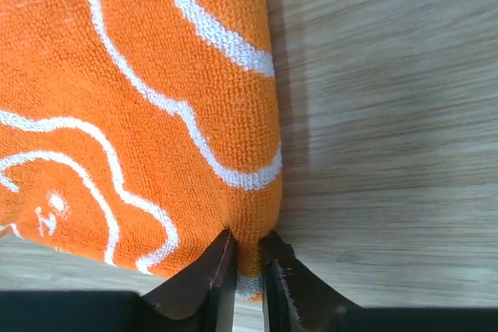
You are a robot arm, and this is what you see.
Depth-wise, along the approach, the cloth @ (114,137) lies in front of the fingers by 1 inch.
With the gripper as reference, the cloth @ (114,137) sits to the left.
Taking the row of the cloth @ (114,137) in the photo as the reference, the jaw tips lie below it.
